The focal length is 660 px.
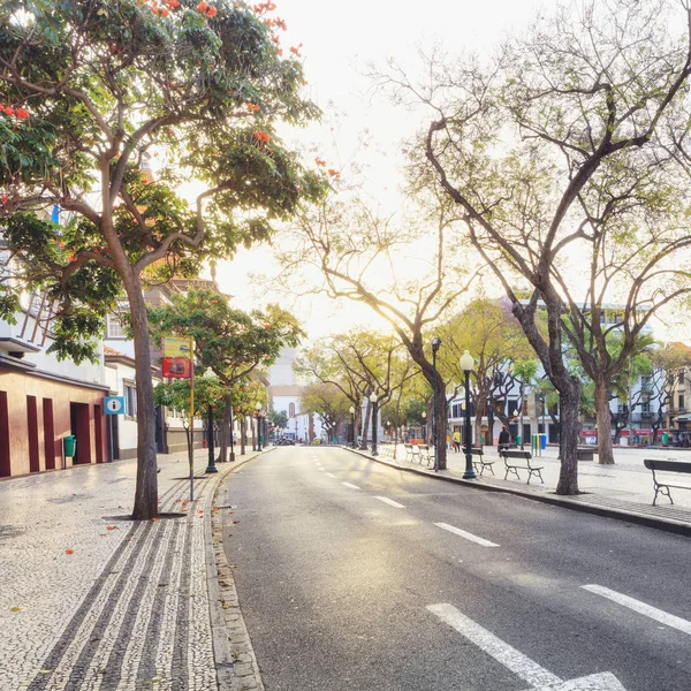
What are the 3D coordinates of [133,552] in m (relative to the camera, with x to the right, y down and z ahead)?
(-2.55, 2.48, 7.96)

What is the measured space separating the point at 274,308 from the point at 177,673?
26.5 meters

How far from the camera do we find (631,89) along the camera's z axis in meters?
12.6

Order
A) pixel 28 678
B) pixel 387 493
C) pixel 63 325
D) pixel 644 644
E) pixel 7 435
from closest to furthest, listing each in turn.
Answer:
pixel 28 678 < pixel 644 644 < pixel 63 325 < pixel 387 493 < pixel 7 435

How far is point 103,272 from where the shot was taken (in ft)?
42.9

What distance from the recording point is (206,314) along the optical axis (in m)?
29.7

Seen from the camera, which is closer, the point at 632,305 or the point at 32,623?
the point at 32,623

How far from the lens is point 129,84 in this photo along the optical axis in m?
10.9

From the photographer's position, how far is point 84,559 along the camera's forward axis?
7.64 m

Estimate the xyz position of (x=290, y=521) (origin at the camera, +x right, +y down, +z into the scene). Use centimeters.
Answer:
(-92, 296, 1118)

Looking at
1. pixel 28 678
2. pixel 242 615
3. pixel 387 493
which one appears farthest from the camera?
pixel 387 493

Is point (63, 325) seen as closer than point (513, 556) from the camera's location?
No

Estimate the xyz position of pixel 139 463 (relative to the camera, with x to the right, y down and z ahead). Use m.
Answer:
(-3.39, 1.95, 10.96)

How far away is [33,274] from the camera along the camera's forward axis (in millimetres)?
12281

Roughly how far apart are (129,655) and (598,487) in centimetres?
1376

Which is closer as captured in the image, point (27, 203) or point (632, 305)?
point (27, 203)

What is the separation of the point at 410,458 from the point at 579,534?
1009 inches

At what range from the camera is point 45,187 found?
32.1 ft

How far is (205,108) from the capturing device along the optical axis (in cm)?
1099

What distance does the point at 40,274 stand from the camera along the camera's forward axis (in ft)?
39.5

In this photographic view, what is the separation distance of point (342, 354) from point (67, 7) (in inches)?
1694

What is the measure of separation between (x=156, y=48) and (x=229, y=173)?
2920 mm

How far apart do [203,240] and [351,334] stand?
106 ft
